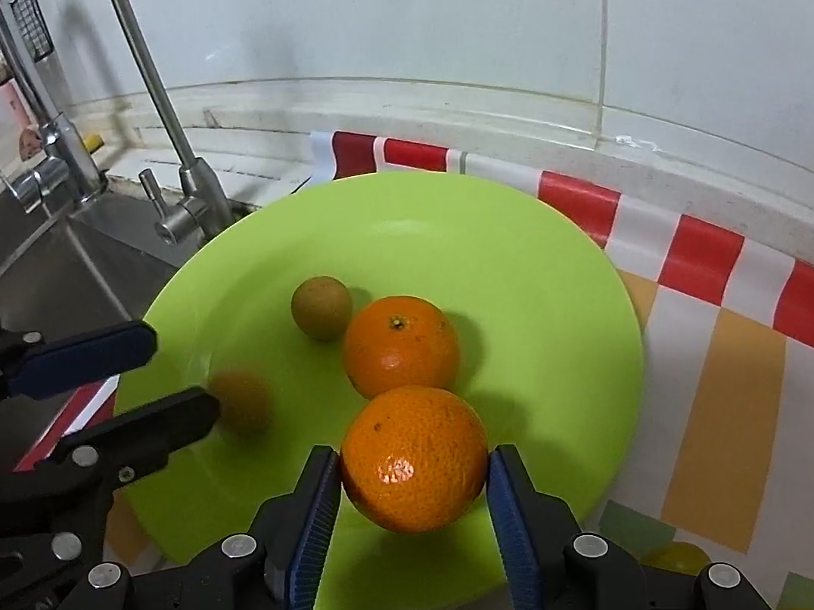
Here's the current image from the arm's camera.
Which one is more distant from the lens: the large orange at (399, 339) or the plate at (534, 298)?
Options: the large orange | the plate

the plate

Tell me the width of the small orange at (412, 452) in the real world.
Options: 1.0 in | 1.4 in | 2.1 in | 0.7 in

1.4 in

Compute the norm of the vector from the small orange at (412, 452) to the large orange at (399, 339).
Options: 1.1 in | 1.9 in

1.9 in

